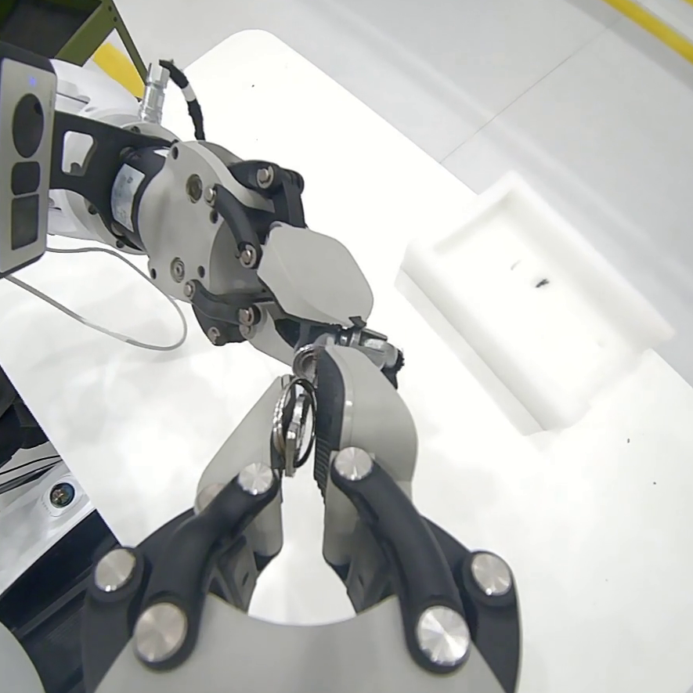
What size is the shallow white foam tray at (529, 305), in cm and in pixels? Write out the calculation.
Physical size ≈ 24.8 cm
Edges: (454, 224), (604, 388)
Size in pixels = sqrt((604 - 454)^2 + (388 - 224)^2) = 222 px
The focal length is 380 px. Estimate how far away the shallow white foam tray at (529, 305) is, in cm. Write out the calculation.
Depth = focal length * physical size / size in pixels = 380 * 24.8 / 222 = 42.5 cm
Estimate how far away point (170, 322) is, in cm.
46.1
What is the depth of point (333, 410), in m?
0.095
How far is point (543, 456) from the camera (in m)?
0.403
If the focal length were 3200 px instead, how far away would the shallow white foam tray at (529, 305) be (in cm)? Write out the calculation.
Depth = focal length * physical size / size in pixels = 3200 * 24.8 / 222 = 357.5 cm
